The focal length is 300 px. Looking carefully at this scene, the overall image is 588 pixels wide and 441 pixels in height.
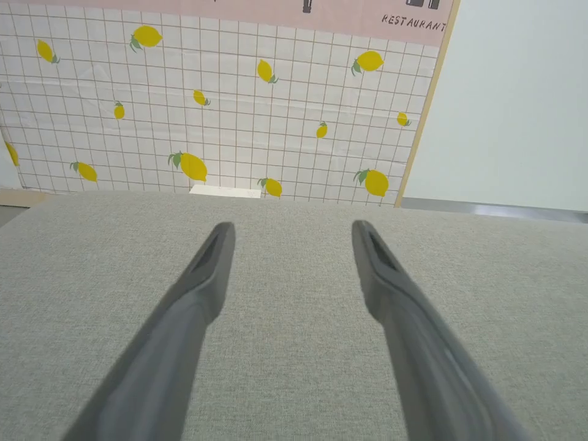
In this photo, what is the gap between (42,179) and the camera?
94.6 centimetres

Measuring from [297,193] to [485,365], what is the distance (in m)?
0.81

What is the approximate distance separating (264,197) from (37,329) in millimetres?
818

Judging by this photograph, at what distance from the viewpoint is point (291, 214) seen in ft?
1.41

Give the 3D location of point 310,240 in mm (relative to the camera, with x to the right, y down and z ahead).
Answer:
(18, 23, 367)

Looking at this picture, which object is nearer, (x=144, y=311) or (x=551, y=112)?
(x=144, y=311)

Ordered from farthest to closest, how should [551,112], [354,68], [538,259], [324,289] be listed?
[551,112] > [354,68] > [538,259] > [324,289]

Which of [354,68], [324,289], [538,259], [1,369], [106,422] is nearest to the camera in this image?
[106,422]

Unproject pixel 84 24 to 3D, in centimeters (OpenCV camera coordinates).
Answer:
(-55.0, -51.5, 72.8)

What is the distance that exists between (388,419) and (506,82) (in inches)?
48.65

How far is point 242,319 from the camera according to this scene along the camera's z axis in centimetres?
25.2

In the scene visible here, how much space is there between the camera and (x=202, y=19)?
0.75 m

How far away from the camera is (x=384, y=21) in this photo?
775 millimetres

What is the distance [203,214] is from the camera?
40.3 centimetres

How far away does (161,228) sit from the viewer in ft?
1.19

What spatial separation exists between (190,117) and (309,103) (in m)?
0.35

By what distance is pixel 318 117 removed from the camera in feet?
2.93

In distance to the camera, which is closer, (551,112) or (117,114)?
(117,114)

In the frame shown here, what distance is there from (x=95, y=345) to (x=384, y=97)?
89.3cm

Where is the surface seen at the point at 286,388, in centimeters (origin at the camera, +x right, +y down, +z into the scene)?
(-0.5, 11.4, 20.8)

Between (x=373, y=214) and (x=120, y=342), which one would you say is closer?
(x=120, y=342)

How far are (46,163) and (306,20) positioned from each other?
2.995 ft

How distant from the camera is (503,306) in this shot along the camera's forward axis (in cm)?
30.1
